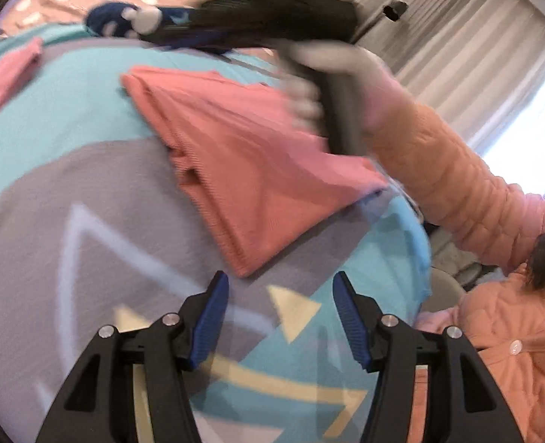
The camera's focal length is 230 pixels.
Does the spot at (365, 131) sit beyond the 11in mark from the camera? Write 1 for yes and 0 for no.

0

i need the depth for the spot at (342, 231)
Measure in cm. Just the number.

22.8

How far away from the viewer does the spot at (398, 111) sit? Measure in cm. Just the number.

16.8

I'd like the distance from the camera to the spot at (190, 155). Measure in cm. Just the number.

15.9

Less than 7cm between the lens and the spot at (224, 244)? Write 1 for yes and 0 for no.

0

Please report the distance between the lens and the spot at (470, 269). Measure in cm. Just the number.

62.4

